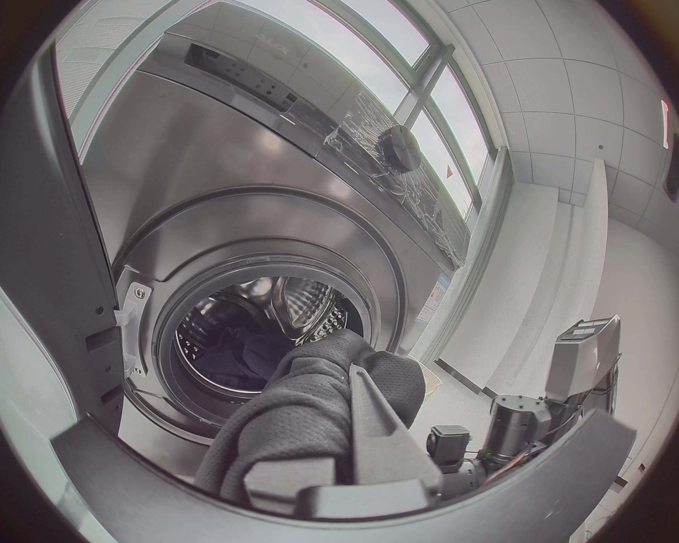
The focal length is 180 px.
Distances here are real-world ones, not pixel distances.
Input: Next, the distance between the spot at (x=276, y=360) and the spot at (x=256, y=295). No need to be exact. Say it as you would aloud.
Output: Seven inches
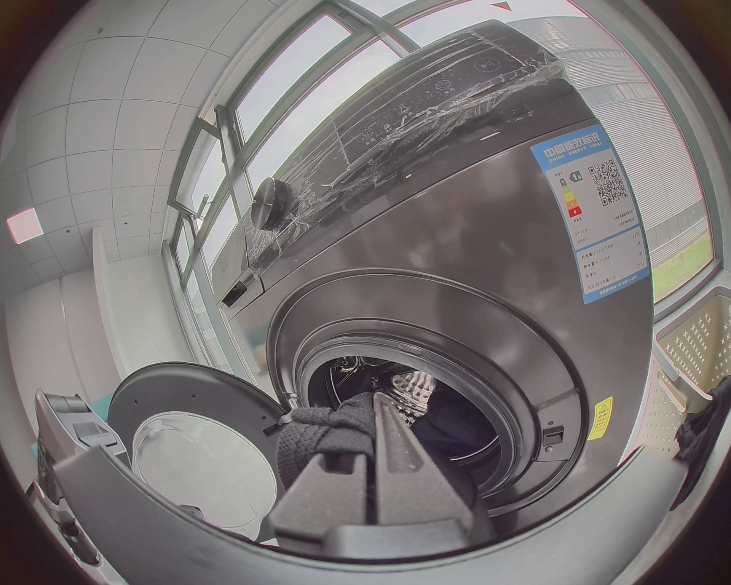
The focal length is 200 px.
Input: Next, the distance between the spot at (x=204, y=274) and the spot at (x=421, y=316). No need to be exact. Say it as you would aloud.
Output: One hundred sixteen inches
